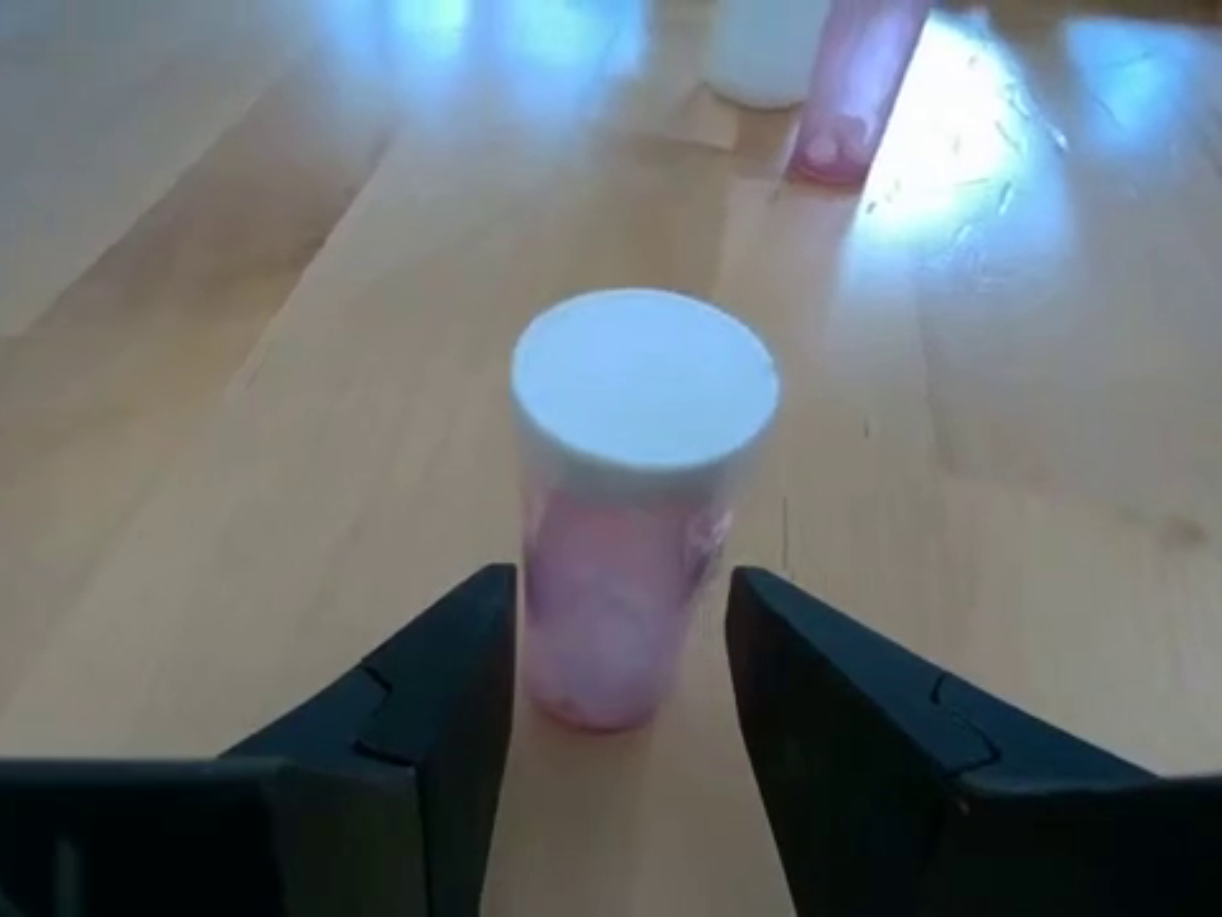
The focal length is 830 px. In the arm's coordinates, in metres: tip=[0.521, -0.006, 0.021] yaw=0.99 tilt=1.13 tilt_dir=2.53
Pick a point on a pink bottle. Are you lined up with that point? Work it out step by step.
Pink bottle: at (869, 36)
Where the gripper would land, going straight down: (627, 609)
Offset right in the picture ~ 0.066 m
Offset up in the picture ~ 0.152 m
Picture right, in the arm's axes = (cos(yaw), sin(yaw)) = (cos(0.99), sin(0.99)) = (0.549, 0.836)
Picture up, in the arm's axes = (-sin(yaw), cos(yaw)) = (-0.836, 0.549)
Move = offset right * picture right + offset up * picture up = 0.066 * (0.549, 0.836) + 0.152 * (-0.836, 0.549) = (-0.091, 0.139) m
Goal = tip + move = (0.521, -0.006) + (-0.091, 0.139) = (0.430, 0.133) m
Distance to move = sqrt((-0.091)**2 + 0.139**2) = 0.166 m
Lined up (within 0.02 m)? 0.166 >= 0.02, so no
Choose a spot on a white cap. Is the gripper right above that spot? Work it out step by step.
White cap: at (642, 373)
Where the gripper would land, going straight down: (627, 609)
Offset right in the picture ~ -0.002 m
Offset up in the picture ~ 0.003 m
Picture right, in the arm's axes = (cos(yaw), sin(yaw)) = (cos(0.99), sin(0.99)) = (0.549, 0.836)
Picture up, in the arm's axes = (-sin(yaw), cos(yaw)) = (-0.836, 0.549)
Move = offset right * picture right + offset up * picture up = -0.002 * (0.549, 0.836) + 0.003 * (-0.836, 0.549) = (-0.004, 0.000) m
Goal = tip + move = (0.521, -0.006) + (-0.004, 0.000) = (0.517, -0.006) m
Distance to move = sqrt((-0.004)**2 + 0.000**2) = 0.004 m
Lined up (within 0.02 m)? 0.004 < 0.02, so yes
